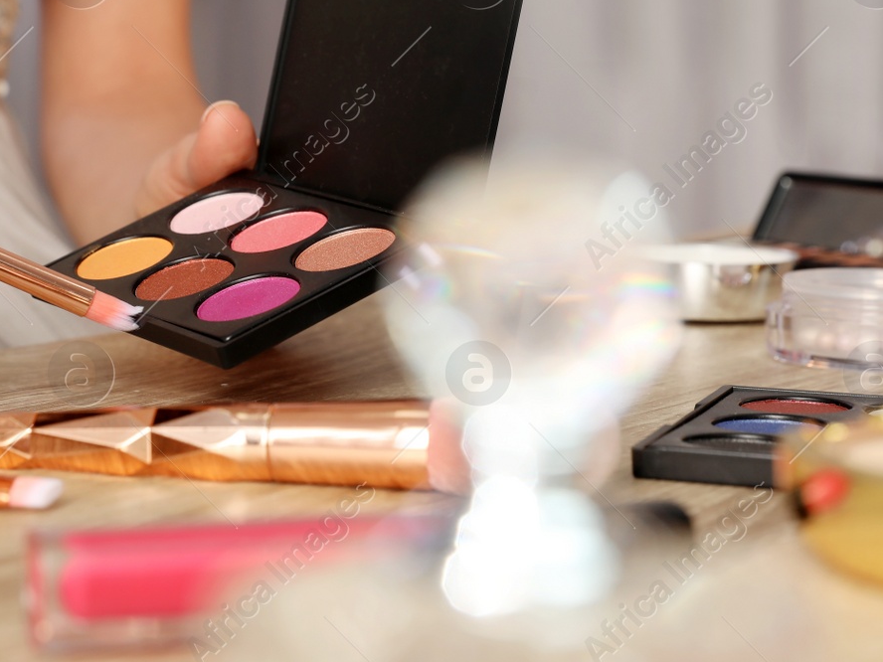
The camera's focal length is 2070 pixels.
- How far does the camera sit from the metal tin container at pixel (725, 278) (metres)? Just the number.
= 0.617
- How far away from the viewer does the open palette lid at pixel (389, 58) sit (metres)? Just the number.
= 0.581
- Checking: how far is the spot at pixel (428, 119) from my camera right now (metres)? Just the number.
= 0.563
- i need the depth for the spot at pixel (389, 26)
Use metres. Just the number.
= 0.583
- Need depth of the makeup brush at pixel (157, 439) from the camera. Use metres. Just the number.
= 0.472
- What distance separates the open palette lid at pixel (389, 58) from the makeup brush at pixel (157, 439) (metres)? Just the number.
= 0.155
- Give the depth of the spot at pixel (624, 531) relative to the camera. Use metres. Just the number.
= 0.427
